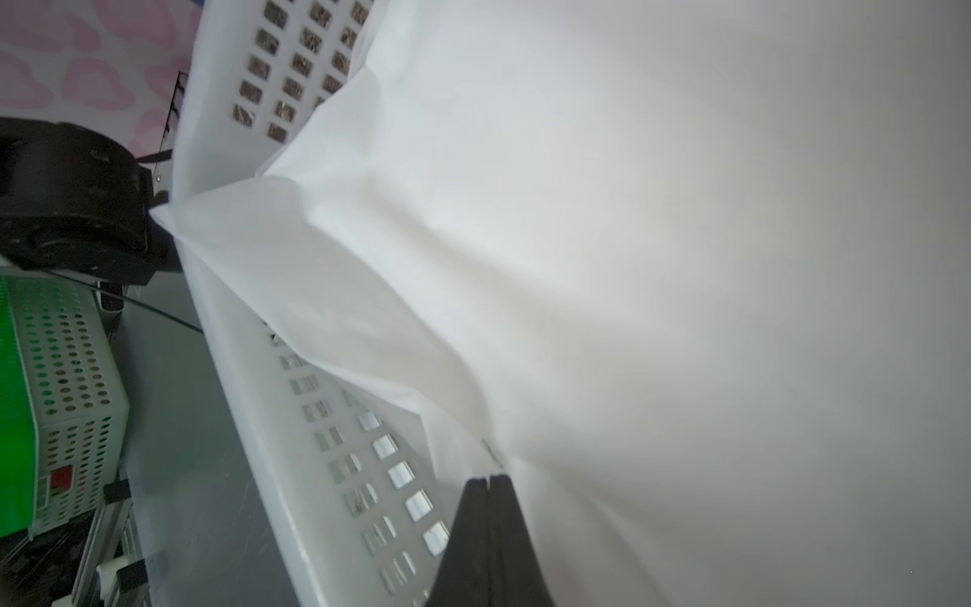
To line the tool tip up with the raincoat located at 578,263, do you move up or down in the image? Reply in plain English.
Needs to go up.
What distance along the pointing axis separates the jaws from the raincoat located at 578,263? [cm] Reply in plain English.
It's 4.9 centimeters.
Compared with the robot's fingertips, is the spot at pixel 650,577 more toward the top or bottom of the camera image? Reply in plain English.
The spot at pixel 650,577 is closer to the bottom edge than the robot's fingertips.
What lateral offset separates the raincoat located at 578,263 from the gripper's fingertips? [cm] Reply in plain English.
It comes to 3.3 centimeters right.
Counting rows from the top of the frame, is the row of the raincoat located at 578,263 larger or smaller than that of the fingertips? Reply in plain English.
The row number is smaller for the raincoat located at 578,263.
